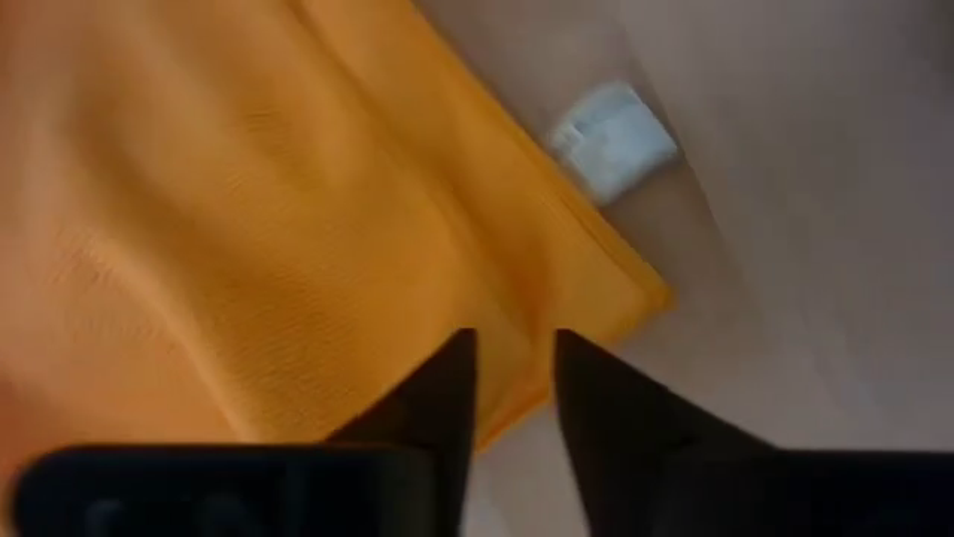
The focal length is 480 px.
What's the move from fingertips to the orange towel at column 286, row 208, per gripper axis, in millimeters? Roughly is fine. -> left 63; up 27; forward 33
